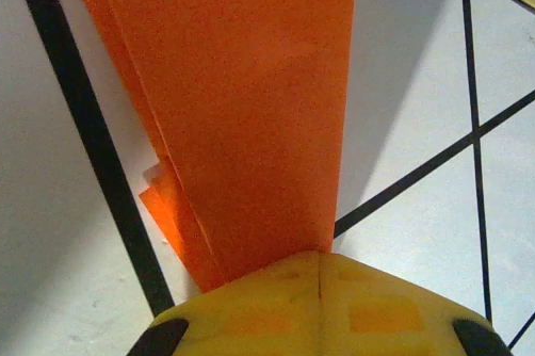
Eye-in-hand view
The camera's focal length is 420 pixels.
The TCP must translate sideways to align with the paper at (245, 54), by 1.2 cm to the left.
